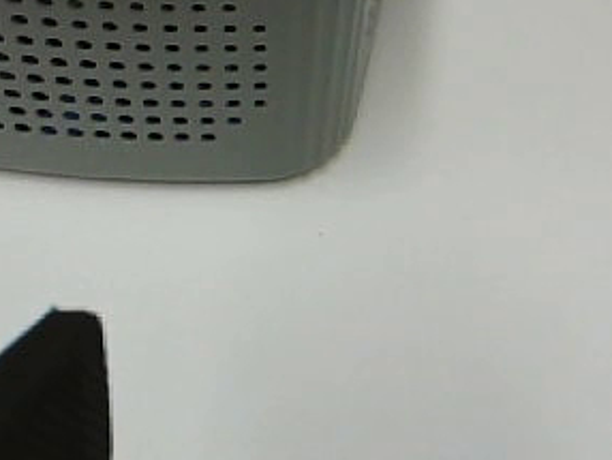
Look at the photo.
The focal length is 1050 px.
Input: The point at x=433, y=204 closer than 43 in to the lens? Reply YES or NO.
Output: YES
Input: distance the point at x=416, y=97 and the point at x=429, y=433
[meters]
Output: Around 0.163 m
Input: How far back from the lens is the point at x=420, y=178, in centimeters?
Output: Around 45.3 cm
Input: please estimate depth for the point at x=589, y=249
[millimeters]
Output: Around 433 mm
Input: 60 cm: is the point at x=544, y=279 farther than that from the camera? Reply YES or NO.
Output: NO
